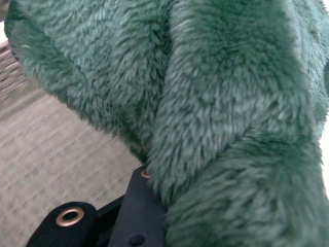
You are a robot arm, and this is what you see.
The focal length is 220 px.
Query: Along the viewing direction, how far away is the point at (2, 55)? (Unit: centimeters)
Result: about 27.4 cm
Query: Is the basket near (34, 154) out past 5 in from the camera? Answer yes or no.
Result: yes
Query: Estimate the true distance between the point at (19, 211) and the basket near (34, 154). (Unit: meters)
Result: about 0.064 m
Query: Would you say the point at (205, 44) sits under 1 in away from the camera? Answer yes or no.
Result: no
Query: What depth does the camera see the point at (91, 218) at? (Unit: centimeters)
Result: about 7.0 cm
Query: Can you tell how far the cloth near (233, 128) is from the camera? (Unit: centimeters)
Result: about 6.5 cm
